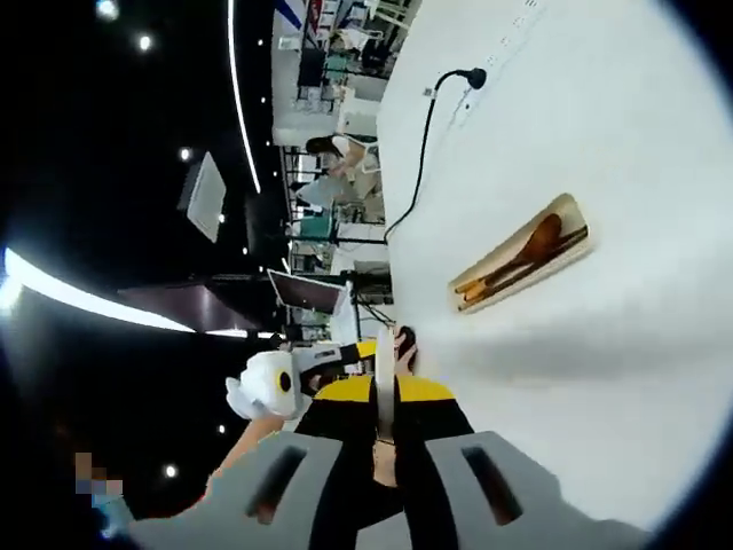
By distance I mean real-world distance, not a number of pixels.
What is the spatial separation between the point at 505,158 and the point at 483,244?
11.8cm

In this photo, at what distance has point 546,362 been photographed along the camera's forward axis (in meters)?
0.19

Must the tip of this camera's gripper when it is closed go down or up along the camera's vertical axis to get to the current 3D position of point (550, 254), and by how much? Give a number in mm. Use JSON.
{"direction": "up", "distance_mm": 66}

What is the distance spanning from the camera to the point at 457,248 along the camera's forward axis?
36.7 cm

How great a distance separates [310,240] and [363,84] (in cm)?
313.1

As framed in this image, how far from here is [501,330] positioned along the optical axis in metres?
0.26

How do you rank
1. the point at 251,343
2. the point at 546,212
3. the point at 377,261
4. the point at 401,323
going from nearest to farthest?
the point at 546,212
the point at 401,323
the point at 377,261
the point at 251,343

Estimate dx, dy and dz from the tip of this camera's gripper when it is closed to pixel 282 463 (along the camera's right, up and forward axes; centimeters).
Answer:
(-3.7, 0.3, -8.3)

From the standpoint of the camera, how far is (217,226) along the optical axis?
2.96 m

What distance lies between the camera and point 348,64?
3.04 meters

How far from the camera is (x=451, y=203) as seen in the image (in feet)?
1.25

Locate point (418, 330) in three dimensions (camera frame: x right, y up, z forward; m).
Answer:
(0.086, -0.141, 0.517)

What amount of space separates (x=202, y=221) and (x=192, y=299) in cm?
272.6

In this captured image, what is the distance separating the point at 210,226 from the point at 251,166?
2368 millimetres

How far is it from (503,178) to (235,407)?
0.41 m

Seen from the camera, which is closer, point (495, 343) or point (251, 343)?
point (495, 343)

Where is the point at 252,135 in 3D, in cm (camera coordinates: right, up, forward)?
(-283.1, 291.5, 427.2)

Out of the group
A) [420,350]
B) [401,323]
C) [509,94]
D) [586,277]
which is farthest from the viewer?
[401,323]

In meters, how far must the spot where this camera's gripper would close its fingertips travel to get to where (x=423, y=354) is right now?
0.39

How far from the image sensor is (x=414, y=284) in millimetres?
545

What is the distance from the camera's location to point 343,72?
301.7 centimetres

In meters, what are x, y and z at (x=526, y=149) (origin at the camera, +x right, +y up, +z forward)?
(0.163, 0.131, 0.211)

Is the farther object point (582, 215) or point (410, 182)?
point (410, 182)

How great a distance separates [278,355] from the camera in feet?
0.81

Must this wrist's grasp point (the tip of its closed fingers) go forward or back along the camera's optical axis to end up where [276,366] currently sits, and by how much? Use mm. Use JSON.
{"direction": "forward", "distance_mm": 102}

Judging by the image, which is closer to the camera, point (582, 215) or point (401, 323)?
point (582, 215)

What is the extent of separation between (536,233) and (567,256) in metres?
0.04
